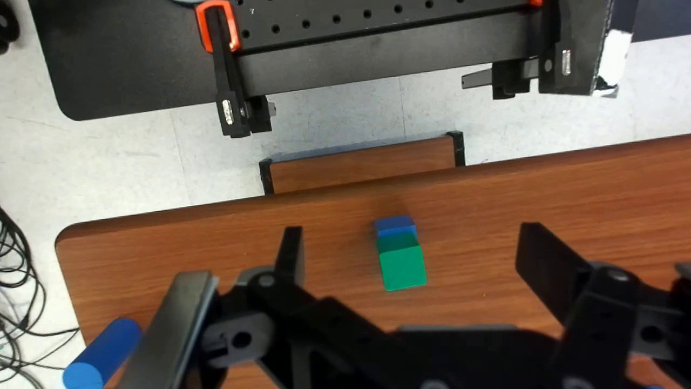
Looking at this photo, what's the depth of the green block at [404, 268]?
1. 79 millimeters 2. 271 millimeters 3. 501 millimeters 4. 146 millimeters
Answer: 2. 271 millimeters
How much distance separates the camera from pixel [440, 235]?
1. 157 millimeters 2. 334 millimeters
Answer: 2. 334 millimeters
Pixel [151, 89] — depth?
1. 363 millimeters 2. 782 millimeters
Answer: 1. 363 millimeters
